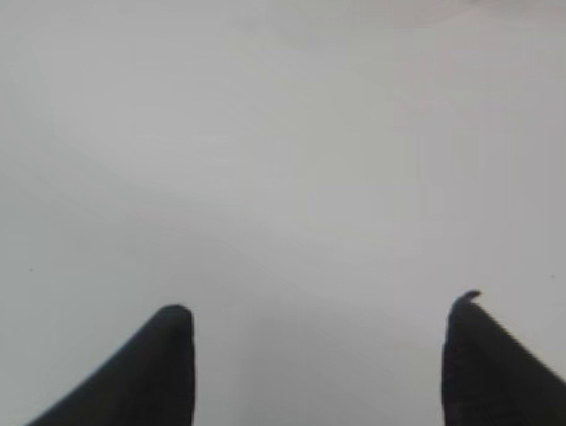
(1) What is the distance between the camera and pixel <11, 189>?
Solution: roughly 293 millimeters
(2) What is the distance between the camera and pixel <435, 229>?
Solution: roughly 313 millimeters
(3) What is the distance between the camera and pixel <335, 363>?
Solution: roughly 310 millimeters
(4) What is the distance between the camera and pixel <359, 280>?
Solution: roughly 310 millimeters
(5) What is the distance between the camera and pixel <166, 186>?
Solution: roughly 300 millimeters
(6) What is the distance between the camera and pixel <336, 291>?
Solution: roughly 309 millimeters
